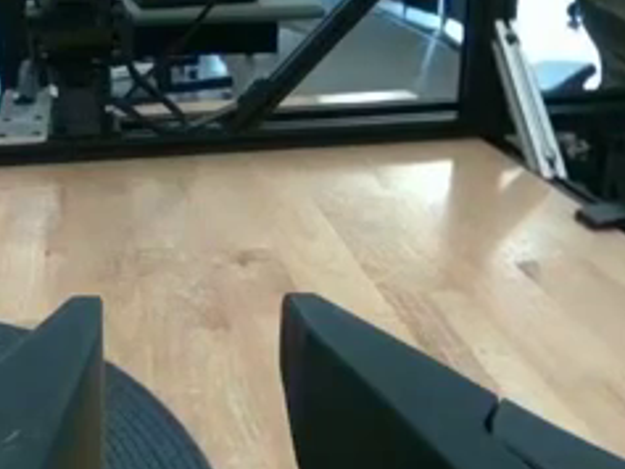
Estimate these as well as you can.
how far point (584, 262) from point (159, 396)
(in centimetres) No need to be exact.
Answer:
Approx. 30 cm
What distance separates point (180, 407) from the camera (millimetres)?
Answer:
Approx. 416 mm
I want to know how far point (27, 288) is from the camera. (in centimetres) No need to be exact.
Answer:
Approx. 51 cm
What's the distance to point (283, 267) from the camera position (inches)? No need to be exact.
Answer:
Approx. 22 in
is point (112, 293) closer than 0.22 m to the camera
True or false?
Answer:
False
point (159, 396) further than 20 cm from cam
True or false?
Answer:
True
